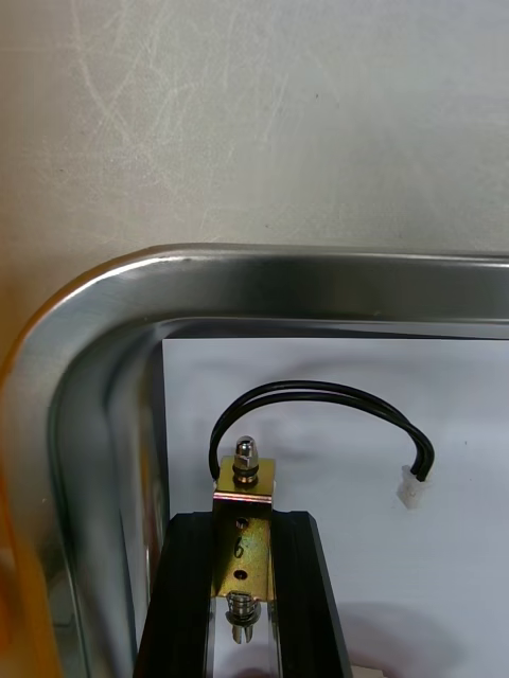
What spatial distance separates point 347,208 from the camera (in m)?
0.09

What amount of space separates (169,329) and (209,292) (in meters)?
0.03

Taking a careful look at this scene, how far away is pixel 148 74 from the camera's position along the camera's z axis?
84mm

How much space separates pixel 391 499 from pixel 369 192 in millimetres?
84

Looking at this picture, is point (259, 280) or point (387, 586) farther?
point (387, 586)

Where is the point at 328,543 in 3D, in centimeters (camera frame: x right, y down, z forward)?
(2.5, 6.3, 12.2)

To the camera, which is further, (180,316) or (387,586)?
(387,586)

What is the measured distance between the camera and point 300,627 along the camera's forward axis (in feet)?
0.23

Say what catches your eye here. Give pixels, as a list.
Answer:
- black cable [319,397]

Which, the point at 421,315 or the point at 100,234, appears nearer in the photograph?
the point at 421,315

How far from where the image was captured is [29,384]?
7.4 cm

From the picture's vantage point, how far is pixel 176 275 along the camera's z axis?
68 millimetres

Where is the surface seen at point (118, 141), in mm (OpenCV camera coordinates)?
(-27, -40, 88)

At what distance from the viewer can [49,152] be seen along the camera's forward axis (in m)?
0.09

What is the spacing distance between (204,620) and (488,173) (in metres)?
0.11

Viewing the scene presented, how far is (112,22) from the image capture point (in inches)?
3.21

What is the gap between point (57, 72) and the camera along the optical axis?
0.08m

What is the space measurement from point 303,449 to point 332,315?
0.176 ft
